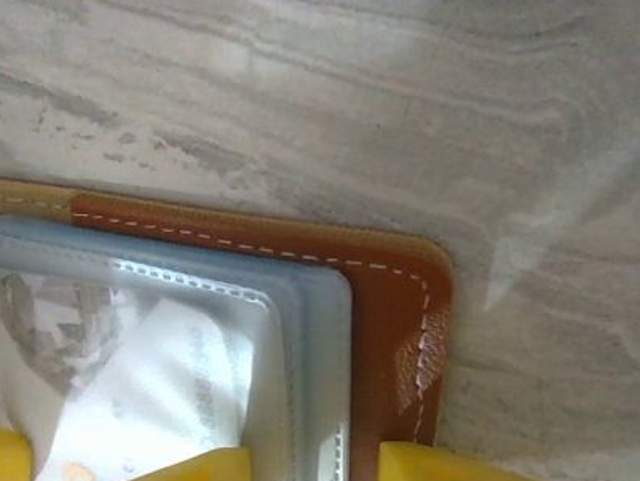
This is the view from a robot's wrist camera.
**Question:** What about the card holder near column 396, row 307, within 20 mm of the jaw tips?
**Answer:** No

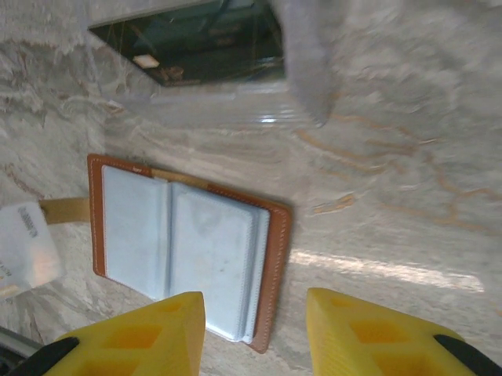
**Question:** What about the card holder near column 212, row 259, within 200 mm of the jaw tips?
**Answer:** Yes

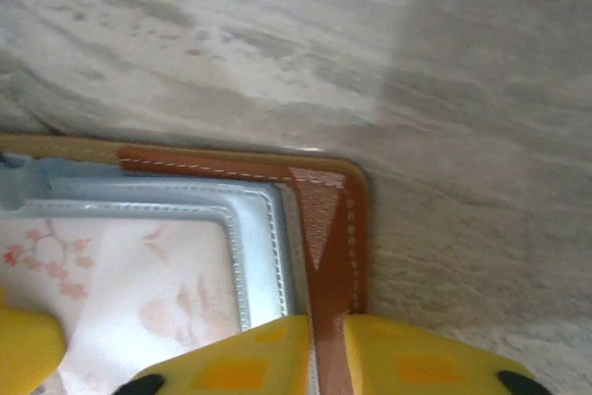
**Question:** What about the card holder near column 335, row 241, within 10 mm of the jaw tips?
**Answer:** No

